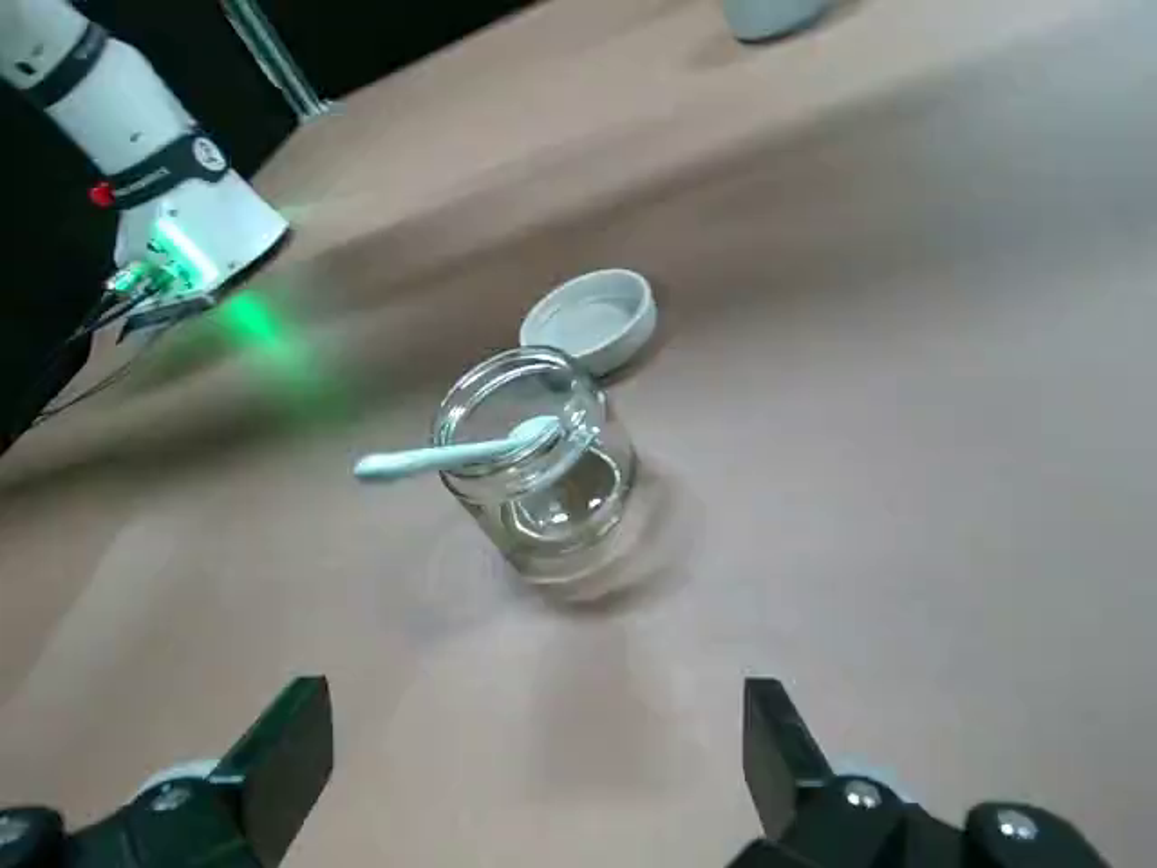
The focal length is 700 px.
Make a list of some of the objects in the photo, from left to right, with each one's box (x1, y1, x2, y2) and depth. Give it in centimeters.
- white plastic spoon: [353, 416, 559, 481]; 28.2 cm
- clear glass jar: [432, 347, 636, 582]; 29.8 cm
- white jar lid: [519, 268, 656, 376]; 43.5 cm

